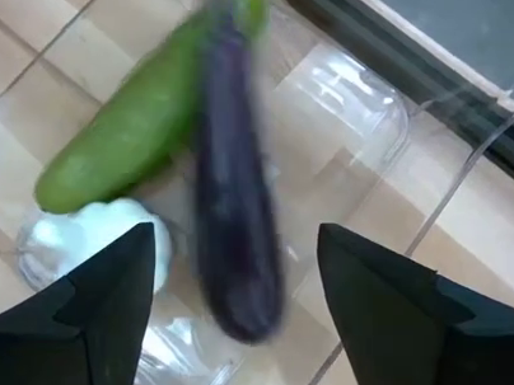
If the purple eggplant seen at (239, 258) were moved halfway toward the green cucumber seen at (140, 126), would it then be right of the green cucumber seen at (140, 126) in the camera's view?
yes
Sweeping a sheet leftward across the whole view, which ends up covered last: the green cucumber seen at (140, 126) or the purple eggplant seen at (239, 258)?
the green cucumber
